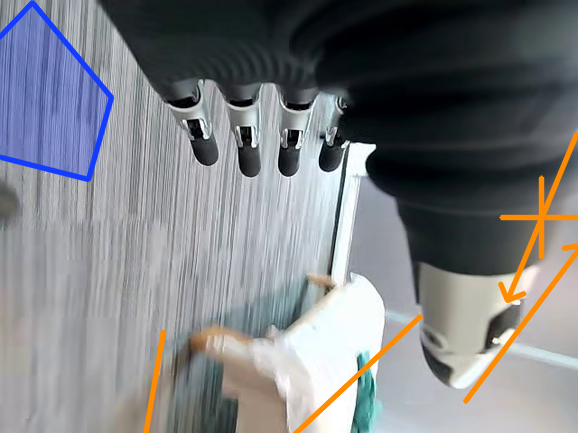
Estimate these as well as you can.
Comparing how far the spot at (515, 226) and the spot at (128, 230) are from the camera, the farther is the spot at (128, 230).
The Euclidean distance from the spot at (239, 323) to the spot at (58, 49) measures 947 millimeters.
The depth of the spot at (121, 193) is 624 millimeters.
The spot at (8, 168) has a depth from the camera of 447 millimeters.
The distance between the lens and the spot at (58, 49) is 480 millimeters.
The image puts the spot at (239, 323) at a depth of 1119 millimeters.
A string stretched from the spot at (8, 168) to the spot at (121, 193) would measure 193 millimeters.
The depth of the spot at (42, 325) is 524 millimeters.
